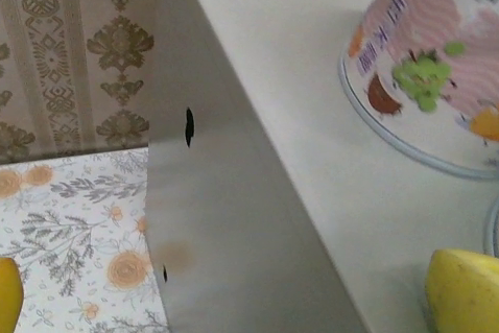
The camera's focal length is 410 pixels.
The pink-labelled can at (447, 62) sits 3 in from the gripper's fingertips.
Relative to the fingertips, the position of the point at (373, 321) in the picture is lower.
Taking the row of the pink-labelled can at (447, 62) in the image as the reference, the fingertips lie below it.
